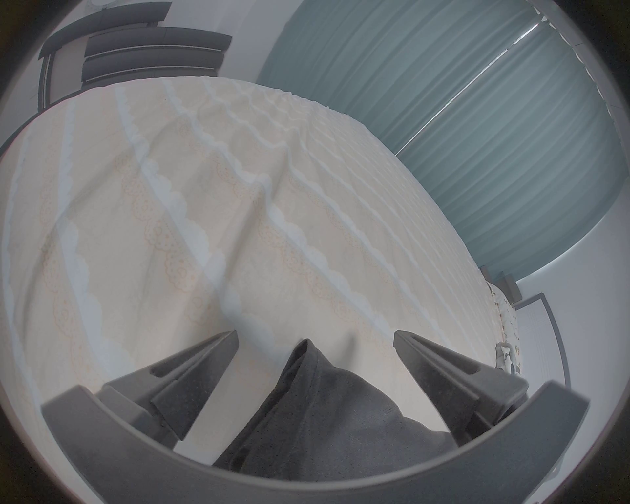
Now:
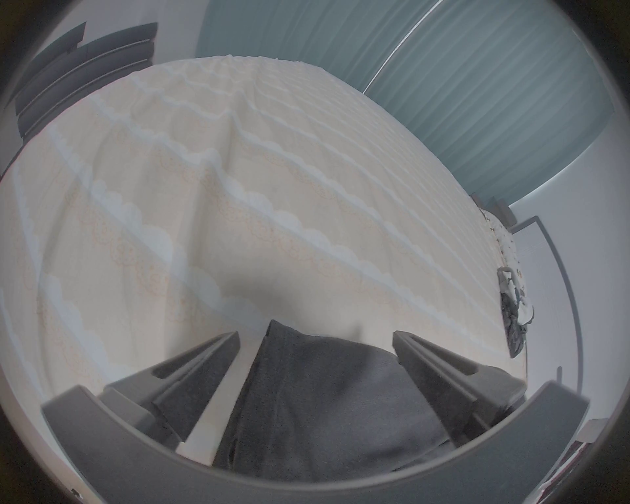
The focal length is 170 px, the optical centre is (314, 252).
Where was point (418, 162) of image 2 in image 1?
[436, 229]
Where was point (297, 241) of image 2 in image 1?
[321, 279]
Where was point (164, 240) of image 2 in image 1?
[202, 241]
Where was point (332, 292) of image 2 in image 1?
[343, 335]
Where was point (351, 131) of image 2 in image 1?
[382, 189]
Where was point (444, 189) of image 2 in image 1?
[456, 258]
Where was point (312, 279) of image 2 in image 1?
[328, 318]
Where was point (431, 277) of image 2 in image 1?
[434, 340]
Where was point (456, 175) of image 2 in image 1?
[469, 245]
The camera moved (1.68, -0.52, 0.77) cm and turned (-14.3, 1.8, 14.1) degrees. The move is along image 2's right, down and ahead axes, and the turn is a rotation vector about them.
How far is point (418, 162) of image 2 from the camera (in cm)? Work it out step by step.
Same point in image 1: (436, 229)
Lens distortion: too large to triangulate
Estimated depth ≈ 45.9 cm
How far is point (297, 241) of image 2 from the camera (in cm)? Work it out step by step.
Same point in image 1: (321, 279)
Lens distortion: small
Without the rotation = (321, 279) rotated by (14.3, -1.8, -14.1) degrees = (317, 235)
Disparity in x = 317 − 297 = 20 px
Pixels from centre = 317 − 314 = 3 px
Depth = (focal length × move right − pixels from centre × move ahead) / disparity = (170 × 1.68 − 3 × 0.77) / 20 = (285.6 − 2.31) / 20 = 283.29 / 20 = 14.2 cm
